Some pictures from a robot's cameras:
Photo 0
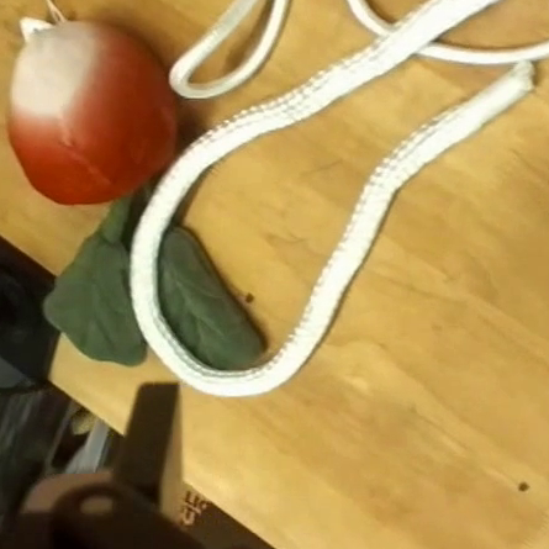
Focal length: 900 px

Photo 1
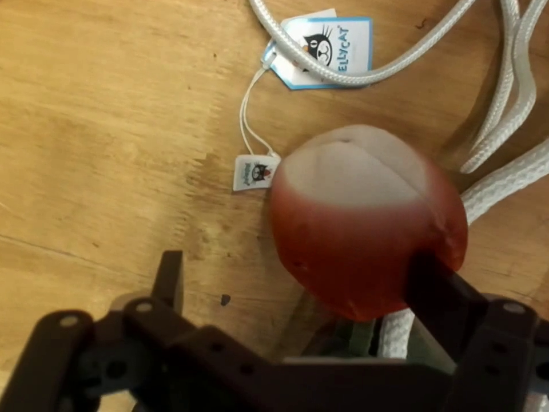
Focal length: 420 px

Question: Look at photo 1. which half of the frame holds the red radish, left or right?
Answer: right

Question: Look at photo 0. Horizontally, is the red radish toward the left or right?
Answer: left

